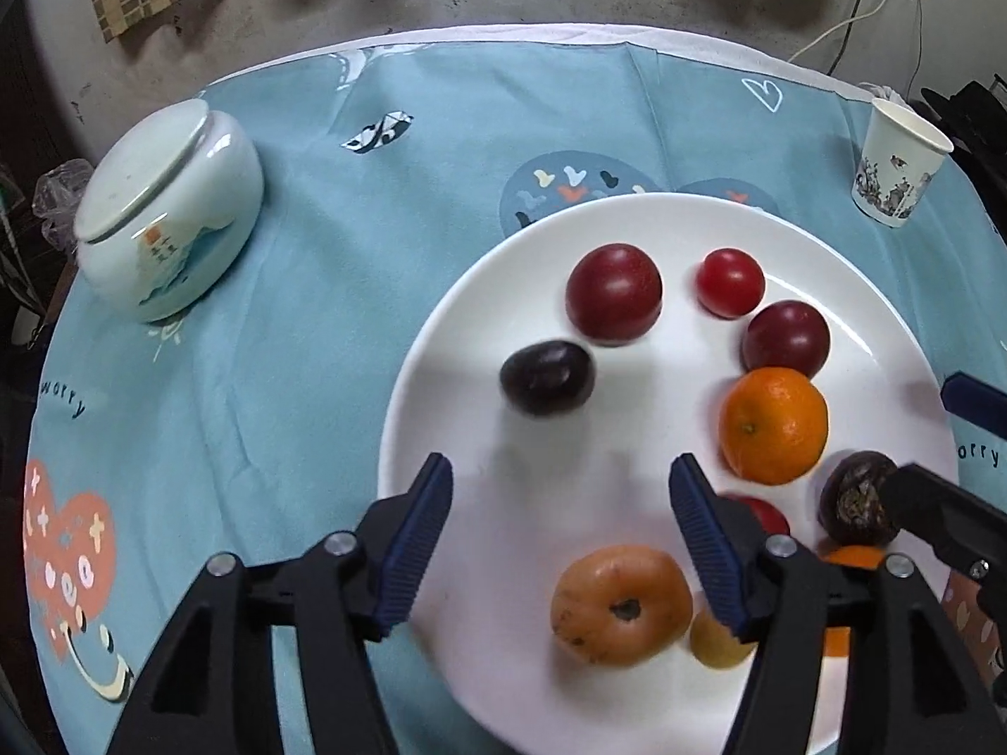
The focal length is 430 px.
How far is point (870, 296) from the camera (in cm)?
18.1
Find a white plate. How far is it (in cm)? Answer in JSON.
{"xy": [434, 351], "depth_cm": 15.2}
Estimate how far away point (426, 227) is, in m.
0.210
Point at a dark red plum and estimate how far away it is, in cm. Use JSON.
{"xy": [786, 337], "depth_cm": 15.9}
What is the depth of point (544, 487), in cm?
15.7
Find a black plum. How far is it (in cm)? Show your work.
Position in the image: (548, 376)
Edge pixels: (502, 391), (594, 366)
Apparent span = √((594 - 502)² + (391 - 366)²) = 95 px
Physical span ≈ 3.4 cm
Depth = focal length · physical span / apparent span = 430 · 3.4 / 95 = 15.4 cm
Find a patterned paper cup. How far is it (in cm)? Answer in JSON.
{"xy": [898, 162], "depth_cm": 20.9}
